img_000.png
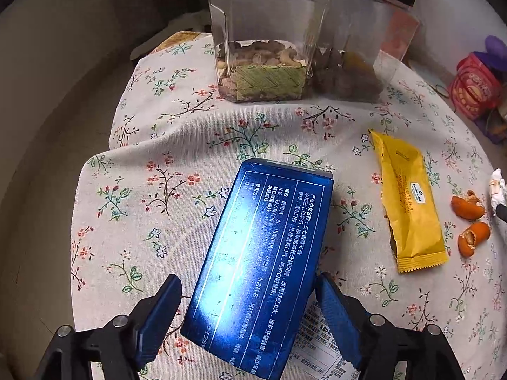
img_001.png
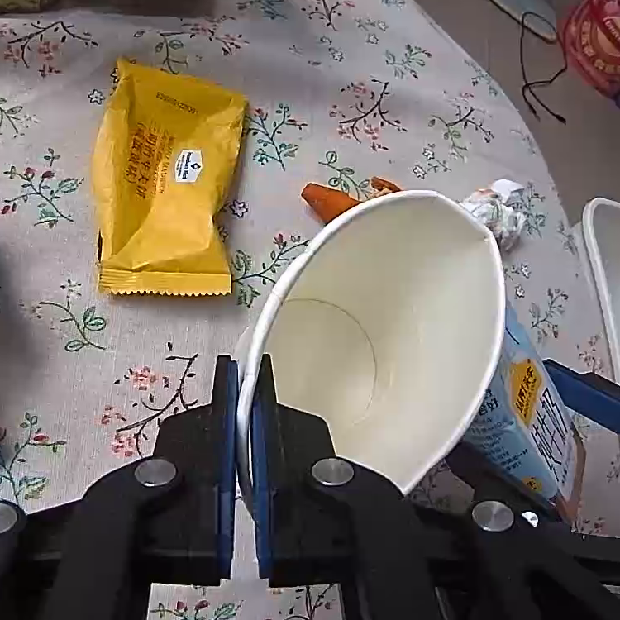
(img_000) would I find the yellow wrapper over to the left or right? right
